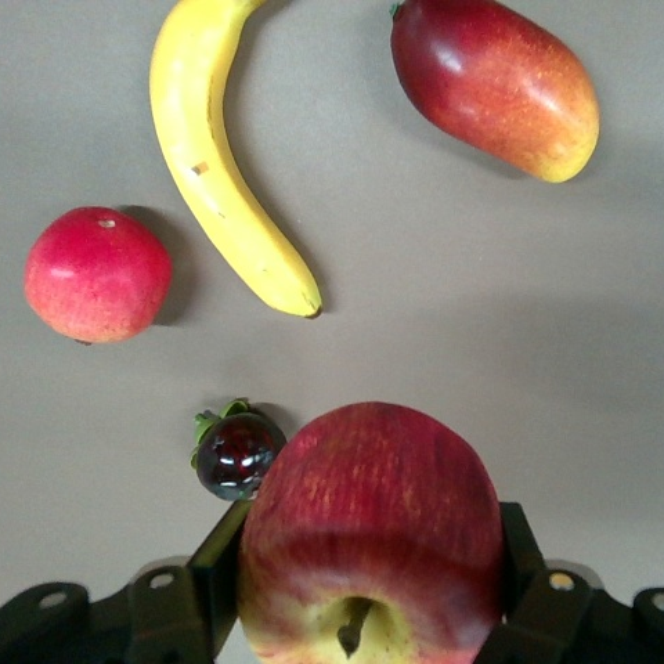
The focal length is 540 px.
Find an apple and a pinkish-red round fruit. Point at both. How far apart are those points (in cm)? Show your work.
Apple: at (372, 542), depth ≈ 11.4 cm
Pinkish-red round fruit: at (96, 270), depth ≈ 28.9 cm
Offset in the image plane ≈ 18.1 cm
Depth offset = 28.9 - 11.4 = 17.5 cm
Total distance = √(offset in the image plane² + depth offset²) = √(18.1² + 17.5²) = 25.2 cm
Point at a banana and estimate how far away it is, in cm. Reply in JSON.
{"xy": [198, 40], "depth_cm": 27.6}
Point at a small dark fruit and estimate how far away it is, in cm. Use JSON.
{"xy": [241, 441], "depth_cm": 35.0}
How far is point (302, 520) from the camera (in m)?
0.118
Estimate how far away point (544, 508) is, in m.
0.400
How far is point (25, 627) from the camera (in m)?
0.095
